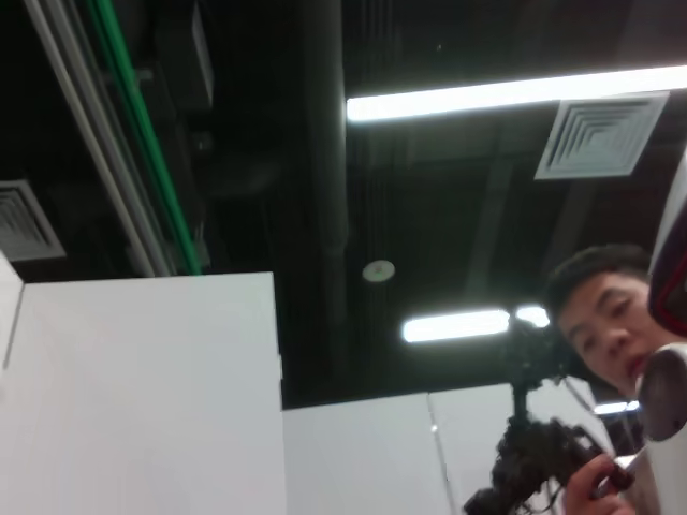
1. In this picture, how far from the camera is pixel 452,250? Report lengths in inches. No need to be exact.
140 inches
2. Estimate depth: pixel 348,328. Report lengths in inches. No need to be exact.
155 inches
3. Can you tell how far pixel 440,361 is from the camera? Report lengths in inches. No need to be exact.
155 inches
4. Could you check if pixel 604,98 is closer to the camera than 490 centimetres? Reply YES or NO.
YES
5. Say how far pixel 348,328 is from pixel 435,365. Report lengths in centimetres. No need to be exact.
56 centimetres
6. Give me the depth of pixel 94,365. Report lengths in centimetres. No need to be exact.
96 centimetres
